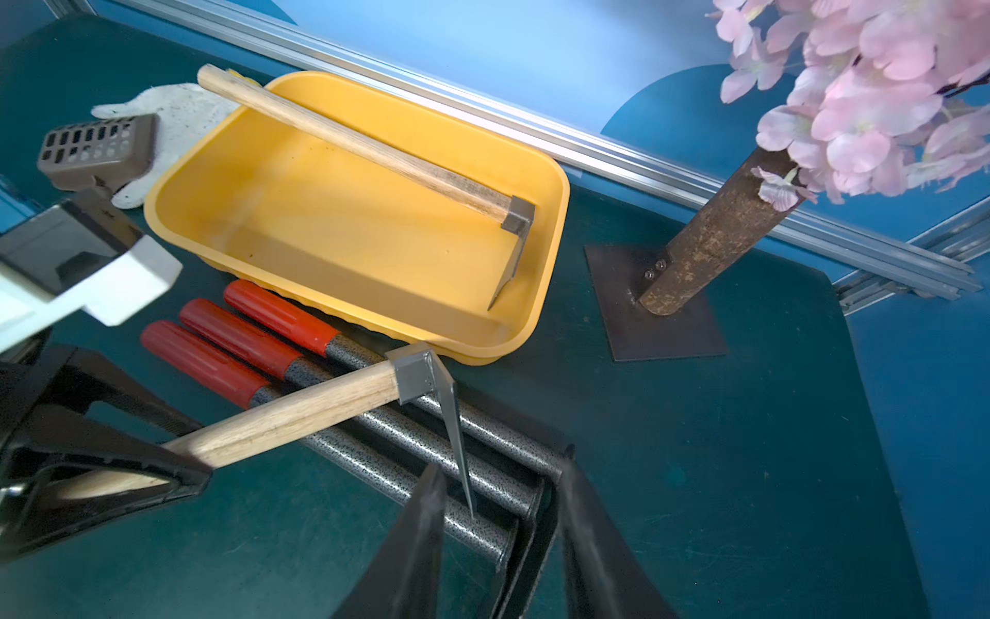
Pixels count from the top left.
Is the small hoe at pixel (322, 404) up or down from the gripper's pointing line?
down
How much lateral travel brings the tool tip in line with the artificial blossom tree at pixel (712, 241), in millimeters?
185 mm right
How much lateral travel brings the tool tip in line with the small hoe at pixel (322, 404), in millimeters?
101 mm left
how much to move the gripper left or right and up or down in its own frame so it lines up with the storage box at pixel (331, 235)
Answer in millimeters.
193 mm left / 31 mm down
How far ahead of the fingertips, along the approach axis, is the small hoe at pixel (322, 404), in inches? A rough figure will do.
3 in
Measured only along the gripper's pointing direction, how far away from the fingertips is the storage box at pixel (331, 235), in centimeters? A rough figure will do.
32 cm
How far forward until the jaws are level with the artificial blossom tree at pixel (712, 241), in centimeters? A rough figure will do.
23 cm
